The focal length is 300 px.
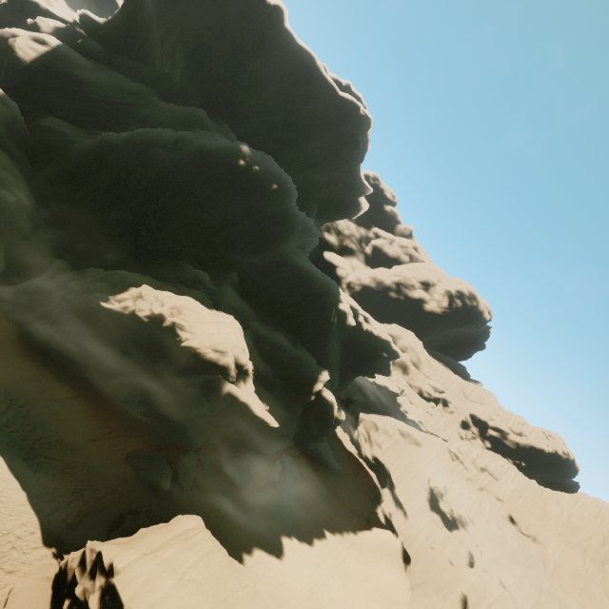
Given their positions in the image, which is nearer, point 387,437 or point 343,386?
point 343,386

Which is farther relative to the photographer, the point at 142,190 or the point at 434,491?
the point at 434,491

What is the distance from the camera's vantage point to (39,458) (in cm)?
1761

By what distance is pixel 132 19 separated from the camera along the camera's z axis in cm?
4531

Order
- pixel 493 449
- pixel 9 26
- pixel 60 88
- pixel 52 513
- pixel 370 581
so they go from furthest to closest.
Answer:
pixel 493 449 > pixel 9 26 > pixel 60 88 > pixel 370 581 > pixel 52 513

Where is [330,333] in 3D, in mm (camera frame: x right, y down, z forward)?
(3588, 3979, 41750)

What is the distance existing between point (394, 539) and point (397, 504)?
5187 millimetres

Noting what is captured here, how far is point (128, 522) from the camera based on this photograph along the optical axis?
18.0 meters

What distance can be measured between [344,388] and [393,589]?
24020mm

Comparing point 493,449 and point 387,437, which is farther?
point 493,449

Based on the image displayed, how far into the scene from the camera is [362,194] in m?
67.2

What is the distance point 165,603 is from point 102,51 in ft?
203

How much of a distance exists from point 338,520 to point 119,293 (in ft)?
116

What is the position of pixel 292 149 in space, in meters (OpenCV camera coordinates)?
(-1.87, -24.26, 47.78)

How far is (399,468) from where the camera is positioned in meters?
46.0

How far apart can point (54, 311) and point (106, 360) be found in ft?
17.5

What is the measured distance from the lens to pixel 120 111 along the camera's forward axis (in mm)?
38438

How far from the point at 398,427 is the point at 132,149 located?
54587mm

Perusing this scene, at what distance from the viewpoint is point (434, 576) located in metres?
30.7

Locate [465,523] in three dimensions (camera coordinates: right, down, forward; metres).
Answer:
(19.28, 26.22, 36.41)

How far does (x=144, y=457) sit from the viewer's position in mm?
21984

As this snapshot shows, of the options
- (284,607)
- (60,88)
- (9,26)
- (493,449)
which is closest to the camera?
(284,607)

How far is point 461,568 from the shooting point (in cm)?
3159
